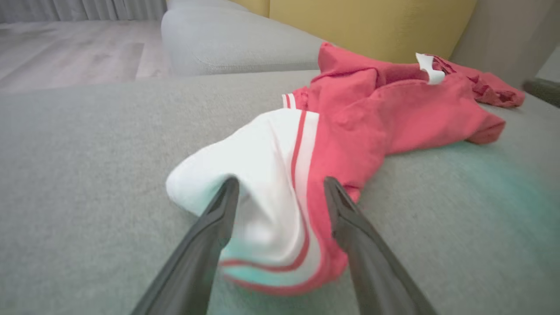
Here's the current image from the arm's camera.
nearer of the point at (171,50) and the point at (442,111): the point at (442,111)
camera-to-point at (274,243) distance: 10 cm
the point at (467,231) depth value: 16 cm
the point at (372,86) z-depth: 20 cm
